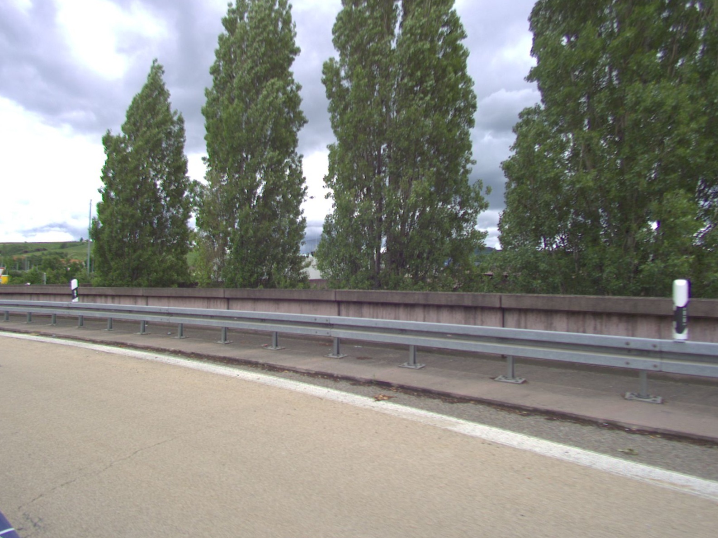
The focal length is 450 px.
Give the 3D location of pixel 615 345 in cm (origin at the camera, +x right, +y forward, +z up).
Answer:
(257, 474, -75)

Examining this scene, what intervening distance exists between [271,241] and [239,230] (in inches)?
90.0

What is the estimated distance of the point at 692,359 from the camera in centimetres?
440

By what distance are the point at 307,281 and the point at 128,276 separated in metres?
10.7

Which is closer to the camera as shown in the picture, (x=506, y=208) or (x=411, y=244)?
(x=506, y=208)

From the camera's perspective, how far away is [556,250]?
14541 mm

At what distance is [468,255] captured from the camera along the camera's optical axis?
1883 cm

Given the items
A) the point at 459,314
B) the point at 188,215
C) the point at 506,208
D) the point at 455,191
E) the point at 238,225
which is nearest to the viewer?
the point at 459,314

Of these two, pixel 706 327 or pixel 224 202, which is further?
pixel 224 202

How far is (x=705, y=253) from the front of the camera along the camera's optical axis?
10.5 metres

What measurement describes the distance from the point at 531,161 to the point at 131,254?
22141 mm

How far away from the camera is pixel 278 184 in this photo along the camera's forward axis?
74.6 ft

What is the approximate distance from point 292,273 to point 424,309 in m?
20.6

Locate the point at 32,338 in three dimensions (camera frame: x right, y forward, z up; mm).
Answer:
(-7526, 9889, -1563)

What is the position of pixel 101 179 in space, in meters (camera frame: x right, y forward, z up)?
(-15.49, 26.03, 5.22)

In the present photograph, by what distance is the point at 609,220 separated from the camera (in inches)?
481

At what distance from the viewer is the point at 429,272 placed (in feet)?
58.5

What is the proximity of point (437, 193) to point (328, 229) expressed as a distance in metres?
4.79

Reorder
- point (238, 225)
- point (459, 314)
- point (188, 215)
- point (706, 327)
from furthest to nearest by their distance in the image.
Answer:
point (188, 215) > point (238, 225) > point (459, 314) > point (706, 327)

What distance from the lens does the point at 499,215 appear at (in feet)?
50.0

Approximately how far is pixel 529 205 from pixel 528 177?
253cm

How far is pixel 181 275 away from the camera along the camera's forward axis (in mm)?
28727

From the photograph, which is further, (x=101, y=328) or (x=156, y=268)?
(x=156, y=268)
